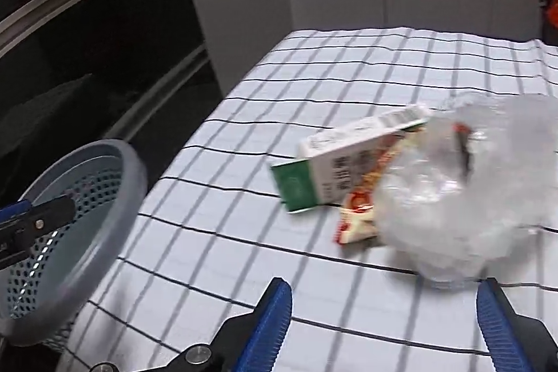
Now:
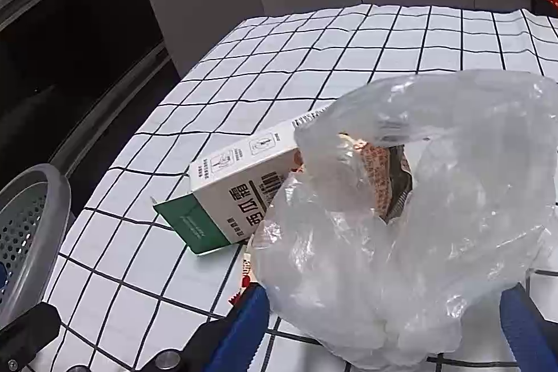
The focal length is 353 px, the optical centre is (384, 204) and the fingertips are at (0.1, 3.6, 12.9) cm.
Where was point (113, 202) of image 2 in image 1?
[196, 173]
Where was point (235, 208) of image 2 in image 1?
[333, 174]
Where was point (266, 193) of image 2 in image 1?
[358, 165]
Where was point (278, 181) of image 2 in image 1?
[371, 156]
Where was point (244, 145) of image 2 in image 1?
[344, 129]
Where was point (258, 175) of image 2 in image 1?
[357, 151]
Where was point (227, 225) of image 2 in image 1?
[321, 188]
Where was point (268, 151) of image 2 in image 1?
[366, 135]
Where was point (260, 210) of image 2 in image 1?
[351, 179]
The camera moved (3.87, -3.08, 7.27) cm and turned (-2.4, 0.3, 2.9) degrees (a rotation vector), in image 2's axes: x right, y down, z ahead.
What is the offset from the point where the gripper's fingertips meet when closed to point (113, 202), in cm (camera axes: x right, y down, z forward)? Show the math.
Same point in image 1: (196, 173)
Lens distortion: too large to triangulate
Estimated depth ~ 22.3 cm
Right of the camera ~ -21.9 cm
Down from the camera ~ -0.1 cm
Offset = (right, down, depth) - fingertips = (-21.9, -0.1, 22.3) - (0.1, 3.6, 12.9) = (-22.0, -3.7, 9.4) cm
Is that point where the fingertips would close? no
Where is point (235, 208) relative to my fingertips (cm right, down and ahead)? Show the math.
Same point in image 1: (333, 174)
Lens distortion: too large to triangulate
Estimated depth ~ 17.1 cm
Right of the camera ~ -7.7 cm
Down from the camera ~ 0.2 cm
Offset = (right, down, depth) - fingertips = (-7.7, 0.2, 17.1) - (0.1, 3.6, 12.9) = (-7.8, -3.4, 4.2) cm
Is that point where the fingertips would close? no
